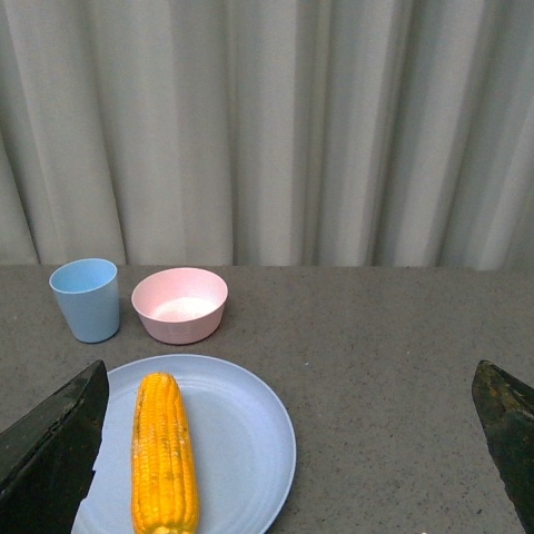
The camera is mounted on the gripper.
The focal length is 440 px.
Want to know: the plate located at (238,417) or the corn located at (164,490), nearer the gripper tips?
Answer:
the corn
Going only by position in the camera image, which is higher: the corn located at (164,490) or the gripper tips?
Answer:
the gripper tips
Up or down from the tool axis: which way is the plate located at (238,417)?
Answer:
down
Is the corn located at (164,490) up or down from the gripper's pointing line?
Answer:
down
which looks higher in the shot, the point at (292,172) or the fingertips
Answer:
the point at (292,172)
